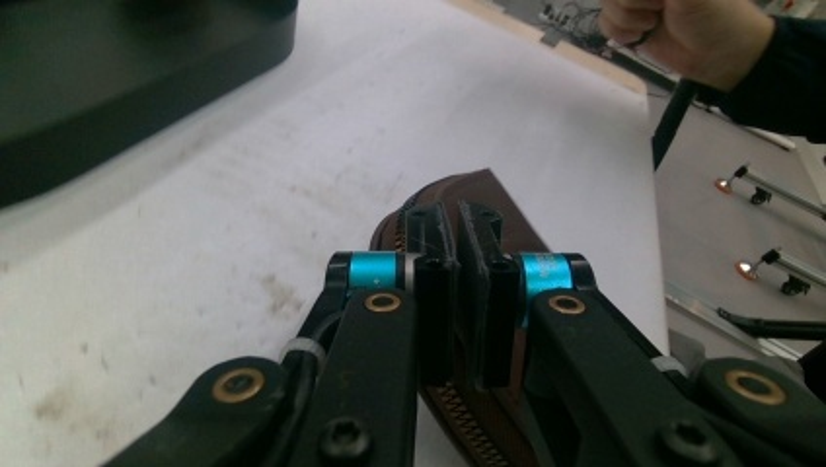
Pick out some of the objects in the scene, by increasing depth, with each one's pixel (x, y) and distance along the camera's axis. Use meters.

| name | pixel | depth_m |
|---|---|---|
| black plastic object | [82, 82] | 0.220 |
| black plastic object | [754, 327] | 1.203 |

